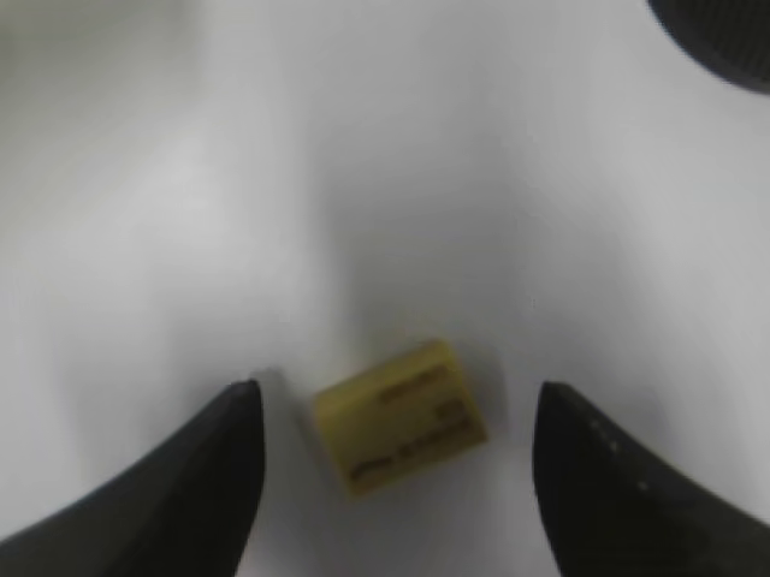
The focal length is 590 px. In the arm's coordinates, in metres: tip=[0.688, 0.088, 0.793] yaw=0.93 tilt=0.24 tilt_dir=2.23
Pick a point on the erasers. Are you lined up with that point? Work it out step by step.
Erasers: at (401, 416)
Spot straight below the gripper: (395, 418)
Offset right in the image ~ 0.001 m
Offset up in the image ~ 0.001 m
Image right, in the arm's axes = (cos(yaw), sin(yaw)) = (cos(0.93), sin(0.93)) = (0.598, 0.802)
Image up, in the arm's axes = (-sin(yaw), cos(yaw)) = (-0.802, 0.598)
Move = offset right * image right + offset up * image up = 0.001 * (0.598, 0.802) + 0.001 * (-0.802, 0.598) = (0.000, 0.001) m
Goal = tip + move = (0.688, 0.088) + (0.000, 0.001) = (0.688, 0.089) m
Distance to move = sqrt(0.000**2 + 0.001**2) = 0.001 m
Lined up (within 0.02 m)? 0.001 < 0.02, so yes
